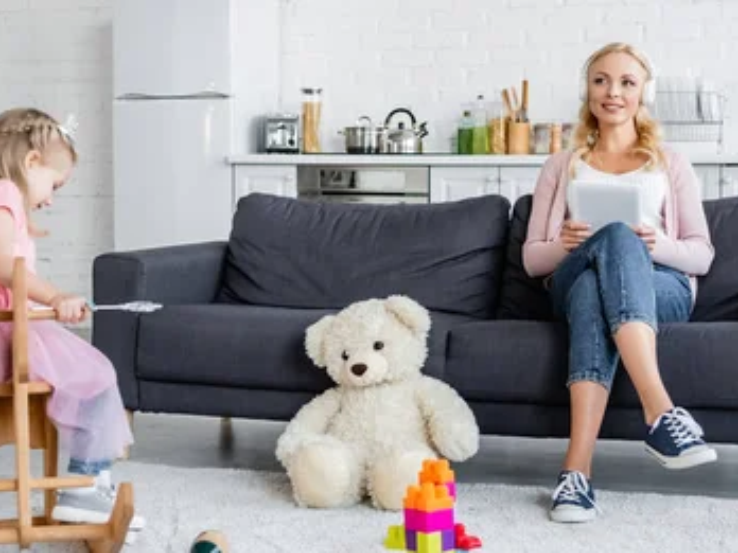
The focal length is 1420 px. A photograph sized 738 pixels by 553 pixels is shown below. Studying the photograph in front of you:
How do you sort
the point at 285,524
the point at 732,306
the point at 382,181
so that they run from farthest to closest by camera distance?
the point at 382,181 > the point at 732,306 > the point at 285,524

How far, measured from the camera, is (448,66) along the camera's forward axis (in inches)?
261

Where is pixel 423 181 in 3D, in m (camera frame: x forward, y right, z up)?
(6.14, 0.23, 0.41)

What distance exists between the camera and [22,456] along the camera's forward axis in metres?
2.55

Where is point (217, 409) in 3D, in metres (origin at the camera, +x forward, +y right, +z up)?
(3.61, -0.38, -0.34)

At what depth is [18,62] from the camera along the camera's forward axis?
7315 millimetres

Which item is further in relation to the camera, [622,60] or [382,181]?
[382,181]

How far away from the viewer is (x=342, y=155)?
6.21 m

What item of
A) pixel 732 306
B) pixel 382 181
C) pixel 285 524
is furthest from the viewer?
pixel 382 181

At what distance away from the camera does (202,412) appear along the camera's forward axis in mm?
3635

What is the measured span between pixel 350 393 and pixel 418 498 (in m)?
0.79

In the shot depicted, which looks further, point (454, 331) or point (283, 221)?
point (283, 221)

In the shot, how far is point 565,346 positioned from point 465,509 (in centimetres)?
47

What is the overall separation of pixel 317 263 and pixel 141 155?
2.68m

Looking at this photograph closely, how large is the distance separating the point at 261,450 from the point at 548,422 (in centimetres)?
96

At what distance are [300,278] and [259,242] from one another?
7.9 inches

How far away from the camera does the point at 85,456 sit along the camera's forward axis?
9.14 feet

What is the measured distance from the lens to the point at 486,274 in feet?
12.9

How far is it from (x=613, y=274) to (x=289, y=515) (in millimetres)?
894

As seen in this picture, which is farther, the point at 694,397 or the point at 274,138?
the point at 274,138

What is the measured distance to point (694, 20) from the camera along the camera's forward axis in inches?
245

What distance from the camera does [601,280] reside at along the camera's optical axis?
3190mm

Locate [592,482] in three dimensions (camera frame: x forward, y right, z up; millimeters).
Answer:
(3529, 557, -512)
